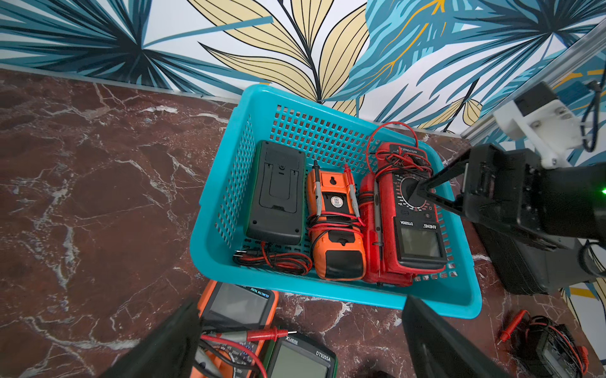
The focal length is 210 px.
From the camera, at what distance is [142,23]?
0.326 meters

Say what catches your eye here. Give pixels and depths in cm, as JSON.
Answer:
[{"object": "desk", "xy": [98, 196], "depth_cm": 28.0}, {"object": "orange multimeter", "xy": [239, 304], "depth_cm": 23.8}]

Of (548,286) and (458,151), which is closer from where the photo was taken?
(548,286)

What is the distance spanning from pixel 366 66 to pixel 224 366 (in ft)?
1.702

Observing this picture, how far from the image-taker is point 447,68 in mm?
487

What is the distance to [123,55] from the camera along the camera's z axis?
1.171 ft

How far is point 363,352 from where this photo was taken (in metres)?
0.297

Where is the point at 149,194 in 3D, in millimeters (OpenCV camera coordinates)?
(-217, 9, 301)

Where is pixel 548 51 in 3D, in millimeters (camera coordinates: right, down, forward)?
(573, -298, 493)

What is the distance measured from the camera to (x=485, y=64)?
1.626 ft

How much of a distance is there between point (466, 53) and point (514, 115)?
338 millimetres

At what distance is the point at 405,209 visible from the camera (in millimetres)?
310

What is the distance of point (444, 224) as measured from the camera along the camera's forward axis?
33.0 centimetres

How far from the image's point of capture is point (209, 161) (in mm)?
355

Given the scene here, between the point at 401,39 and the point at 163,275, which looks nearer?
the point at 163,275

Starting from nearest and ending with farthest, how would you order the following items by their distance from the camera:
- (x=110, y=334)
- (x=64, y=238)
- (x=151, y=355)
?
(x=151, y=355)
(x=110, y=334)
(x=64, y=238)

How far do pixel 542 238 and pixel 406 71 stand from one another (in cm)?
40.2

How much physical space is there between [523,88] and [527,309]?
519 millimetres
